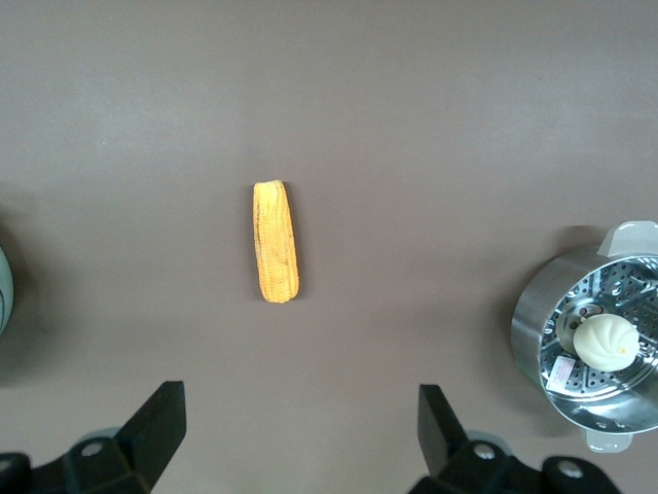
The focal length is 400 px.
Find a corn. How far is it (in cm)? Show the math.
Location: (272, 225)
Opposite edges: (266, 182), (282, 303)
Span in pixels = √((282 − 266)² + (303 − 182)²) = 122 px
True span ≈ 15.2 cm
Depth = focal length × true span ÷ span in pixels = 400 × 15.2 ÷ 122 = 49.8 cm
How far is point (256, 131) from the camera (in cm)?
50.7
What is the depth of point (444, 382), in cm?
57.9
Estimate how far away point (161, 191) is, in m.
0.519
